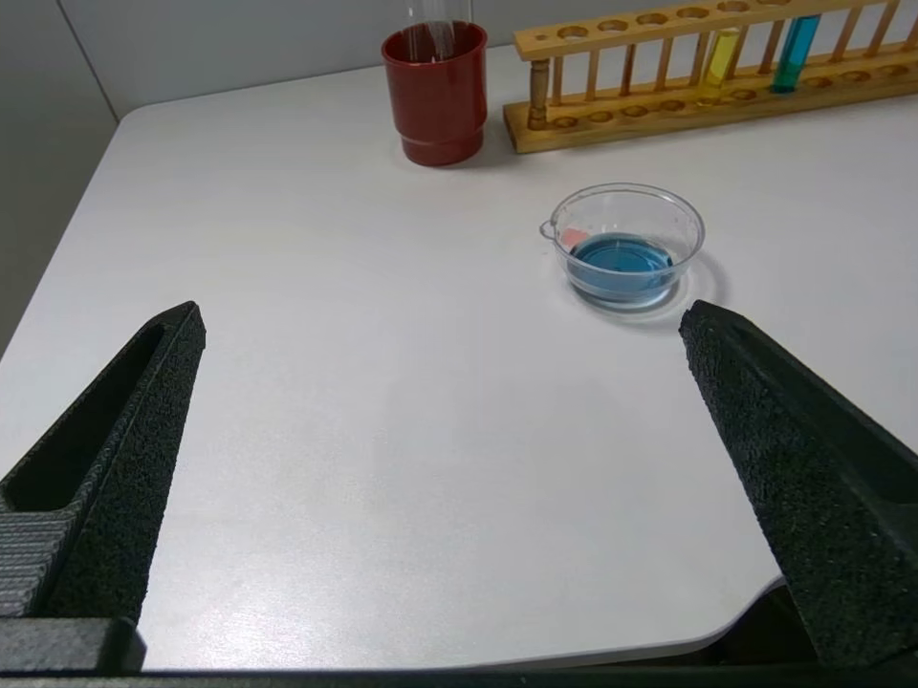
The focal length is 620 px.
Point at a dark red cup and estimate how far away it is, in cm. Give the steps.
Location: (438, 98)
Opposite edges: (392, 98), (485, 91)
Span in the image = √((485 - 392)² + (98 - 91)²) = 93 px
Physical span ≈ 7.2 cm
Distance from the camera = focal length · physical span / span in the image = 620 · 7.2 / 93 = 48.0 cm
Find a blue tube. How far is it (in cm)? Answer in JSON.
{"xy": [796, 51], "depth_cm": 47.0}
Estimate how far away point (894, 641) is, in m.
0.068
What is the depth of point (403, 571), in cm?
28.4
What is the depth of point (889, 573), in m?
0.069
